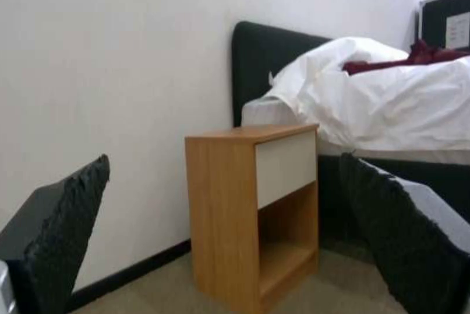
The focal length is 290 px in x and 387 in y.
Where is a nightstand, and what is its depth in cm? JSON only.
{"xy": [252, 175], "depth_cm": 84.0}
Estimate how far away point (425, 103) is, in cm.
89.3
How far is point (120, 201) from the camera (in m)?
1.14
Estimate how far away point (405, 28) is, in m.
3.20
